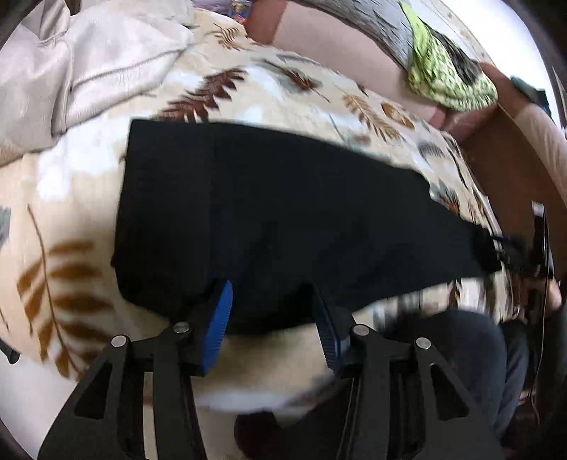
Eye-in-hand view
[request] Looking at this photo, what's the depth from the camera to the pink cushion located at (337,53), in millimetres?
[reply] 457 millimetres.
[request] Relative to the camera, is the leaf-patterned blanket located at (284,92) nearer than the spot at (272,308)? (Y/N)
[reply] N.
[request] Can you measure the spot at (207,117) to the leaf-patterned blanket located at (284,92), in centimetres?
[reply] 12.8 centimetres.
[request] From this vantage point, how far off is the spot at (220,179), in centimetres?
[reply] 13.8 centimetres.
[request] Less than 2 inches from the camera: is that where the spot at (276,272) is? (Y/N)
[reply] N.
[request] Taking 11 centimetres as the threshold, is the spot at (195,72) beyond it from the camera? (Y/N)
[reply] Y.
